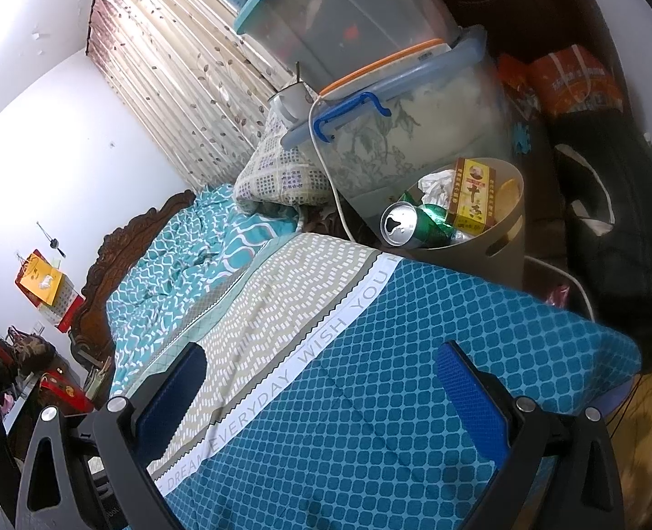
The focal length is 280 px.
Give me the depth of the point at (206,138). Reply in plain English.

The distance from the camera to the point at (206,138) comes out to 172.1 centimeters.

How far into the scene is the point at (480,487), counting from the camera? Reply in plain English.

The point at (480,487) has a depth from the camera of 11.1 centimeters.

How far apart are the point at (178,173) and the point at (117,299) in real space, point to point? Reply in plain English.

The Euclidean distance from the point at (178,173) to the point at (117,299) measures 126.7 centimeters.

Any idea how far the point at (158,417) is from the point at (420,464)? Reply in plain English.

Going straight from the point at (158,417) to the point at (420,464) covers 16.6 centimeters.

Is the point at (158,417) less than 4.7 centimeters from the camera? Answer yes or no.

no

I want the one farther from the camera, the point at (172,413) or the point at (117,299). Reply in plain English.

Of the point at (172,413) and the point at (117,299), the more remote from the camera is the point at (117,299).

